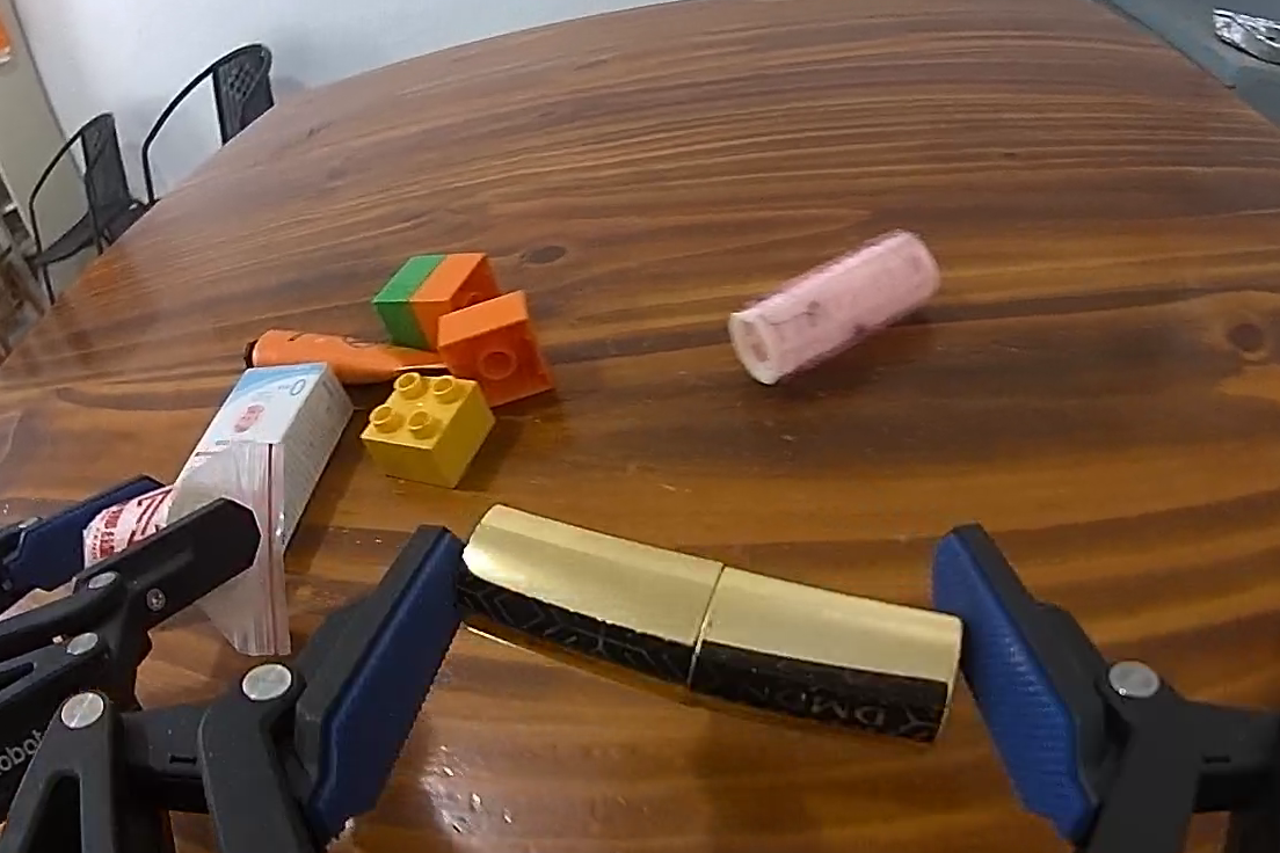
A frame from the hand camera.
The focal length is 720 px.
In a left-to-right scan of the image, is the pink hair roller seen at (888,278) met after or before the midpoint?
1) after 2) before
1

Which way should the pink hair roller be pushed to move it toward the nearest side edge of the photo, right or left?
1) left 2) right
2

